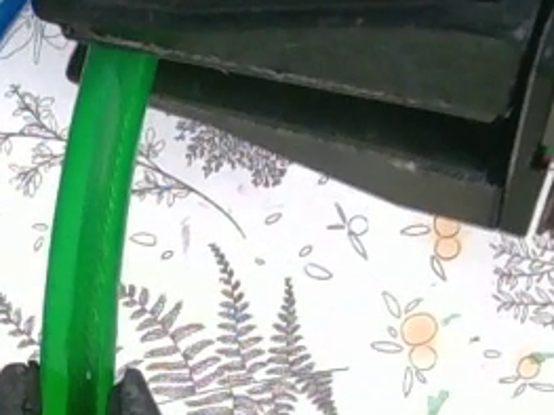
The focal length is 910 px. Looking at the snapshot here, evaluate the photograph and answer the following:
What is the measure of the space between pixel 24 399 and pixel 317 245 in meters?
0.198

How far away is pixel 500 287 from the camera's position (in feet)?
1.088

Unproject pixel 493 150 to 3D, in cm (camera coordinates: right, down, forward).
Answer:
(3.2, -0.8, 14.8)

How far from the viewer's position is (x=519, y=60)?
11.8 centimetres

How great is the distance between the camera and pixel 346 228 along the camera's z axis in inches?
12.37

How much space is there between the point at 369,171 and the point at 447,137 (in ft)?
0.049

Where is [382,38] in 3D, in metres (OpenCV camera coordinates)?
(0.013, -0.021, 0.123)

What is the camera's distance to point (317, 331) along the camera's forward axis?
31.0 cm

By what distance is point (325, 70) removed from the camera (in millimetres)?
132

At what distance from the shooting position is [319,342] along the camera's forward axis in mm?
311

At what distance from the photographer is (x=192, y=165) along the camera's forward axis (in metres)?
0.298

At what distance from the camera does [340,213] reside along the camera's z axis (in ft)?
1.029

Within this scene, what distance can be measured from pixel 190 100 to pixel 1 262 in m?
0.144

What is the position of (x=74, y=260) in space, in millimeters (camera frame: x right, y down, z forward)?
(-31, 8, 135)

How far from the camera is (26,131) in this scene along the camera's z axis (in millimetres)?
281
